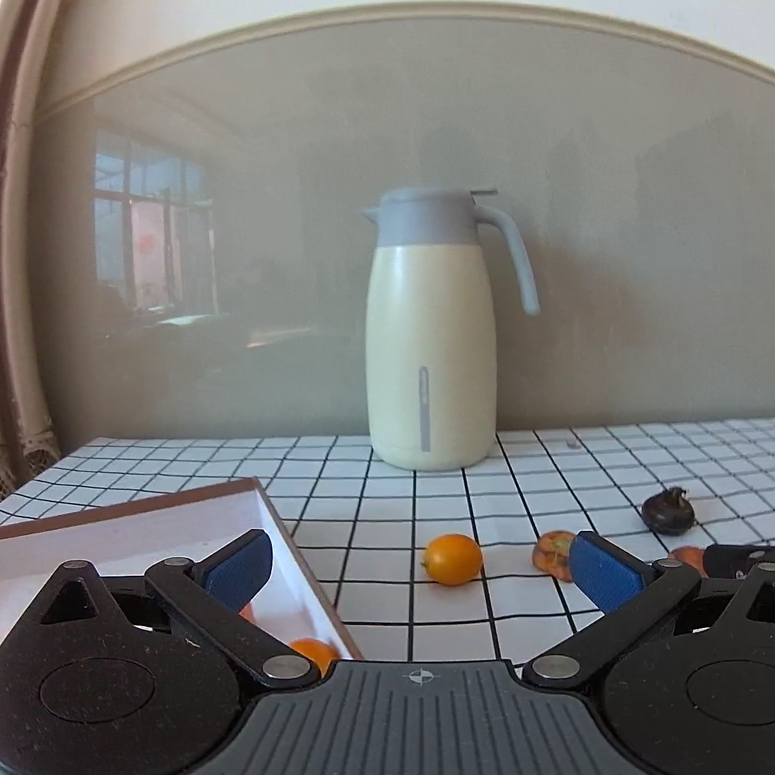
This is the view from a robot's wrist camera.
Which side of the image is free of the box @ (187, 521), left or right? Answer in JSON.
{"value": "right"}

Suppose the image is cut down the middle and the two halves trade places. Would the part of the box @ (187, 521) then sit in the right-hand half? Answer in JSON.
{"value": "yes"}

